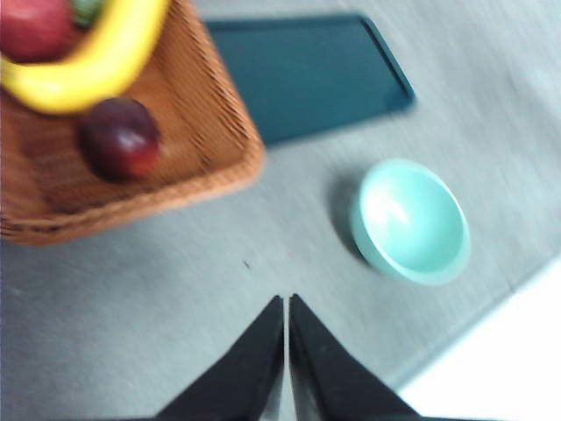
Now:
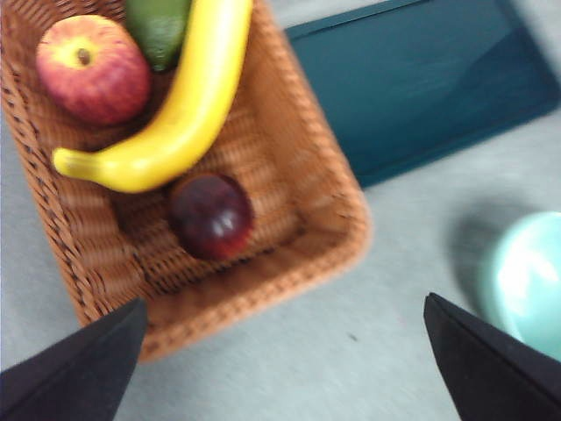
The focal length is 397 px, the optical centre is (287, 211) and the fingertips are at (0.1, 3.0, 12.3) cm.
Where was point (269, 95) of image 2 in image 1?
[181, 58]
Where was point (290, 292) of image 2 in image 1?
[193, 196]
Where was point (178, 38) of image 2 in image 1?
out of view
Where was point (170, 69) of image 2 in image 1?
[88, 23]
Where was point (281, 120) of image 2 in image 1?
[191, 78]
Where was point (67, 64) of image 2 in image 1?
out of view
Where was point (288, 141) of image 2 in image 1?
[196, 95]
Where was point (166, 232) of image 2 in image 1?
[72, 162]
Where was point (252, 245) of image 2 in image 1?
[158, 178]
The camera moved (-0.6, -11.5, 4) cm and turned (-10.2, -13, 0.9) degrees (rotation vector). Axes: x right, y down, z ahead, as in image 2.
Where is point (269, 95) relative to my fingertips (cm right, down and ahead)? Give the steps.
Same point in image 1: (181, 58)
Lens distortion: small
Corrected for the turn = (181, 58) rotated by (10.2, 13, -0.9) degrees = (266, -22)
Shift in y = -22 - 95 = -117 px
Pixels from centre = -22 - 211 = -233 px
Depth = (focal length * move down - pixels from centre * move ahead) / shift = (397 * (-11.5) - (-233) * 4) / (-117) = (-4565.5 - (-932)) / (-117) = -3633.5 / (-117) = 31.1 cm
Right of the camera = (x - centre x) * depth / focal length = (269 - 287) * 31.1 / 397 = -1.4 cm
Down from the camera = (y - centre y) * depth / focal length = (95 - 211) * 31.1 / 397 = -9.1 cm
From the fingertips = (right, down, depth) - fingertips = (-1.4, -9.1, 31.1) - (0.1, 3.0, 12.3) = (-1.5, -12.1, 18.8) cm
Between the fingers? no
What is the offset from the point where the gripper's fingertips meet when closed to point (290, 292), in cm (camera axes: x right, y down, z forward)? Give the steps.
Same point in image 1: (193, 196)
Lens distortion: small
Corrected for the turn = (193, 196) rotated by (10.2, 13, -0.9) degrees = (283, 126)
Shift in y = 126 - 292 = -166 px
Pixels from centre = 126 - 211 = -85 px
Depth = (focal length * move down - pixels from centre * move ahead) / shift = (397 * (-11.5) - (-85) * 4) / (-166) = (-4565.5 - (-340)) / (-166) = -4225.5 / (-166) = 25.5 cm
Right of the camera = (x - centre x) * depth / focal length = (290 - 287) * 25.5 / 397 = 0.2 cm
Down from the camera = (y - centre y) * depth / focal length = (292 - 211) * 25.5 / 397 = 5.2 cm
From the fingertips = (right, down, depth) - fingertips = (0.2, 5.2, 25.5) - (0.1, 3.0, 12.3) = (0.1, 2.2, 13.2) cm
Between the fingers? no
